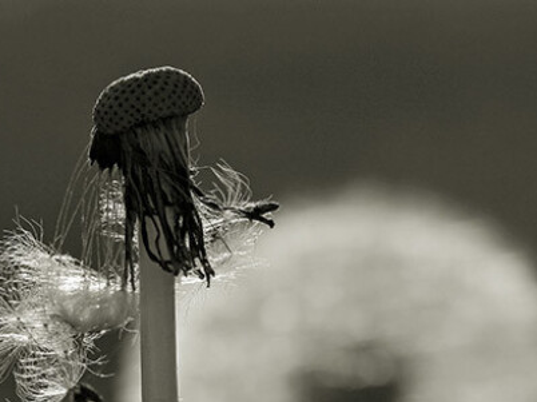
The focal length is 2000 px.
wondering how long the dark textured dome at (146, 99) is
Answer:
10 mm.
What's the distance to the dark textured dome at (146, 99) from the camera position?
A) 182 mm
B) 92 mm
Answer:
A
